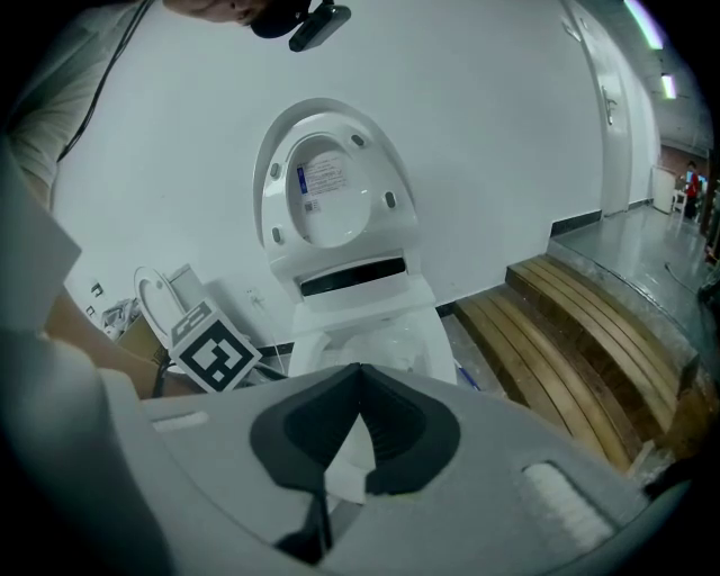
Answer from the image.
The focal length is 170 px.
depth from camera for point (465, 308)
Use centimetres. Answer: 73.9 cm
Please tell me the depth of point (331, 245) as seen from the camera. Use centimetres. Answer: 40.2 cm
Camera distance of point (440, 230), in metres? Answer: 0.620 m
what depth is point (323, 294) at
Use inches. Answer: 17.6 in
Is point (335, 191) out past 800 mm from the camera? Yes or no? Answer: no
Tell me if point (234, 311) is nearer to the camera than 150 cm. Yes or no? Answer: yes
